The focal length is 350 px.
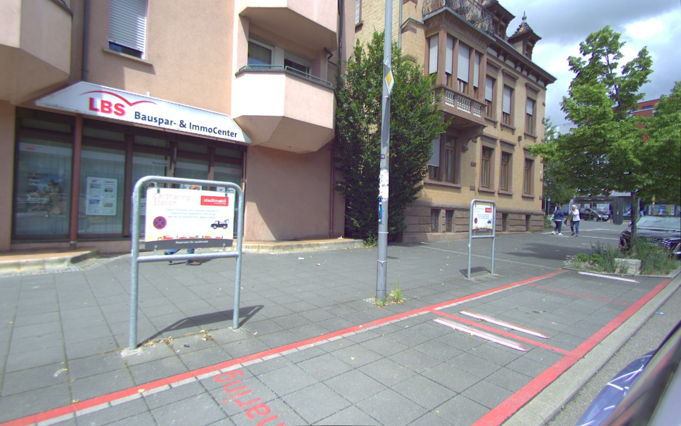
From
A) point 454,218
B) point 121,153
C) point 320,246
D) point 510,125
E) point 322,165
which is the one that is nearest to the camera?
point 121,153

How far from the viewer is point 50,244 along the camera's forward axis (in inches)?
295

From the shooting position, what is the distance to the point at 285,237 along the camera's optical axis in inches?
444

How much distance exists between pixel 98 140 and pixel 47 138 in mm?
912

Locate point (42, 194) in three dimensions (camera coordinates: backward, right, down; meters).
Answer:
(-7.52, -6.27, -0.29)

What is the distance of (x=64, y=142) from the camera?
7.83m

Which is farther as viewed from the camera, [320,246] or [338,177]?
[338,177]

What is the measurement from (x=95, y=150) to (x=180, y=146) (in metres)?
2.03

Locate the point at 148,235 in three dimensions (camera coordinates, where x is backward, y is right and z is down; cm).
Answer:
(-348, -185, 25)

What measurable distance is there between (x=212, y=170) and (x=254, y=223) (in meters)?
1.89

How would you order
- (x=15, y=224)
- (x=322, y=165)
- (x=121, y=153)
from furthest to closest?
(x=322, y=165), (x=121, y=153), (x=15, y=224)

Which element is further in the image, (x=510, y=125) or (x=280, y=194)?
(x=510, y=125)

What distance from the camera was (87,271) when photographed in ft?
20.7

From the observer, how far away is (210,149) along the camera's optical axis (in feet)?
32.2

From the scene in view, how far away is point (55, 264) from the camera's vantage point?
6523 mm

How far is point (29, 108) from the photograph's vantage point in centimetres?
711

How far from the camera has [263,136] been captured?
962 centimetres

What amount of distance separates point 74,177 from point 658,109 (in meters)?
15.1

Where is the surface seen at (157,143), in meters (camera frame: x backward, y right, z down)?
(-9.23, -4.69, -1.66)

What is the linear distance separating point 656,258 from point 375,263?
7.34 metres

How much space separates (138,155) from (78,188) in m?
1.58

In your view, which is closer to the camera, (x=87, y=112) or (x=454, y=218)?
(x=87, y=112)

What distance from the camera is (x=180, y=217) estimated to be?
12.0ft
